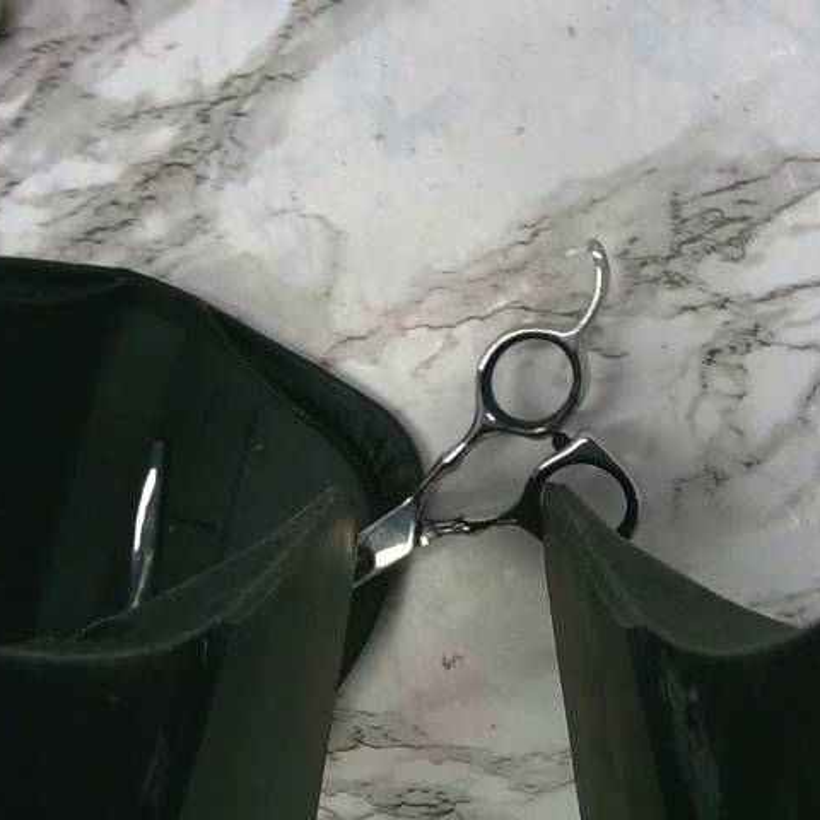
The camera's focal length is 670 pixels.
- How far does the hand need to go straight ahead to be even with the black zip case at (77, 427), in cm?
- About 4.7 cm, forward only.
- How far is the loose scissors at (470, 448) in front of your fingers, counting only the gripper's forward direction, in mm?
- I'd say 24 mm.
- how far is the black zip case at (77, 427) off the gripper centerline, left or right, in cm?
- 11.5 cm left, roughly.
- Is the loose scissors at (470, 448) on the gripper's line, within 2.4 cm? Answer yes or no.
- yes
